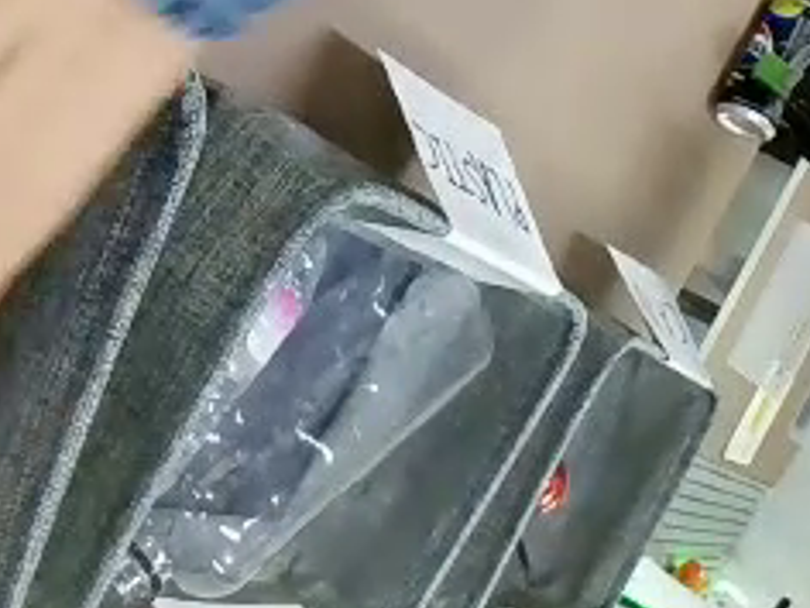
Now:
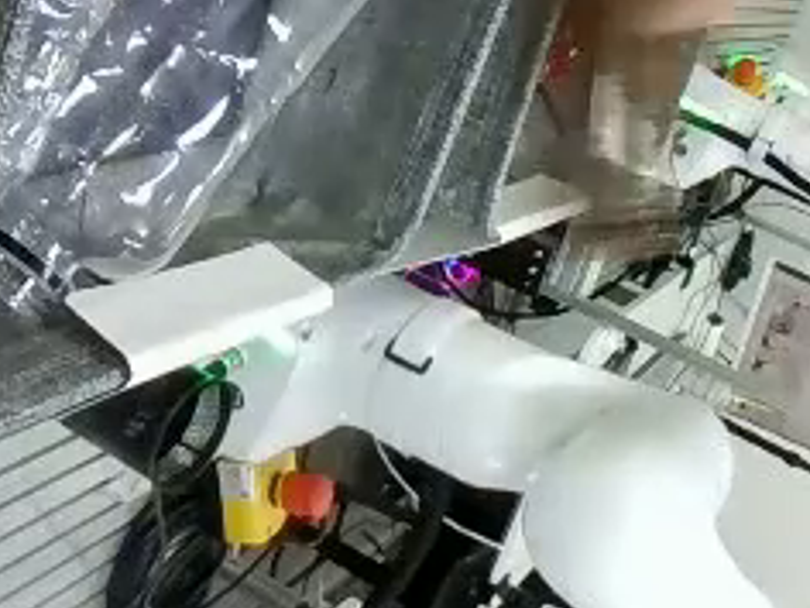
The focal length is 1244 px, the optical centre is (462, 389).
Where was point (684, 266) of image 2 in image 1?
out of view
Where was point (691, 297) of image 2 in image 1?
out of view
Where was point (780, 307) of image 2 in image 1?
out of view
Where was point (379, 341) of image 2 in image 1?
out of view
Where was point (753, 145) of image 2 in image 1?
out of view
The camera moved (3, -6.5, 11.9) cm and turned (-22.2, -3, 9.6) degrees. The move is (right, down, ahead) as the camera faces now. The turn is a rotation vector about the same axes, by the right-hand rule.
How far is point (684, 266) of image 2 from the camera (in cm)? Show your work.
In image 1: out of view, so can't triangulate
Estimated depth: about 242.2 cm
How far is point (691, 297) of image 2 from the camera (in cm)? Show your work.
In image 1: out of view, so can't triangulate
Estimated depth: about 252.8 cm
